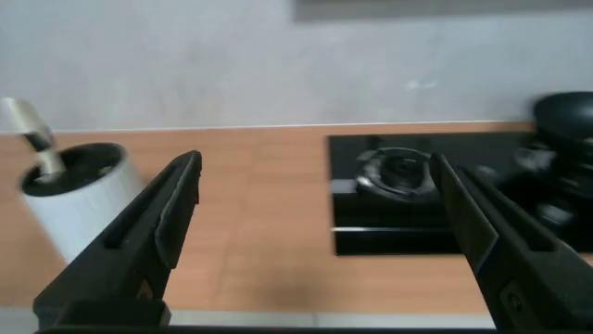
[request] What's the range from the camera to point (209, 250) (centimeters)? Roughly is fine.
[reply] Roughly 55 centimeters.
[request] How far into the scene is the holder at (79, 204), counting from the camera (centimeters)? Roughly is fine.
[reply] Roughly 40 centimeters from the viewpoint.
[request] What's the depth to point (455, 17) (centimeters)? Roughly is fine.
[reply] That's 74 centimeters.
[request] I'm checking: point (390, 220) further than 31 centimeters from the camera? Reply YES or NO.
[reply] YES
